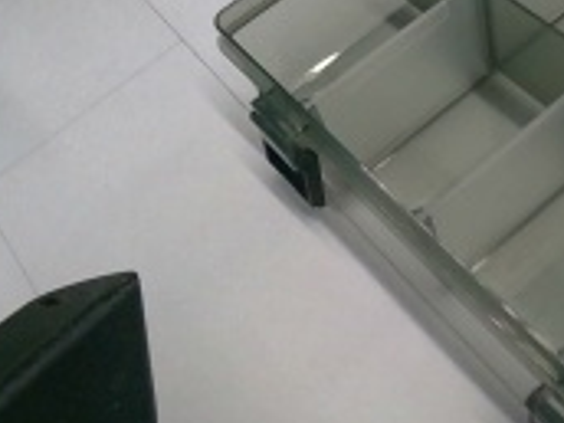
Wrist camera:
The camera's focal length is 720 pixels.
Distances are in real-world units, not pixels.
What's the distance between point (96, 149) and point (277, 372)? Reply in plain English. Just about 0.115 m.
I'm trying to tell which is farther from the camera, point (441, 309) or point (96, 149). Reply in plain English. Point (96, 149) is further.
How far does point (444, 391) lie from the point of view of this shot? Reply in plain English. Approximately 0.187 m.
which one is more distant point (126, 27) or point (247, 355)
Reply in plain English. point (126, 27)
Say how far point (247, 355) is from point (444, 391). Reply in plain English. 0.060 m
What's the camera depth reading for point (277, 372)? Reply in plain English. The depth is 0.209 m.
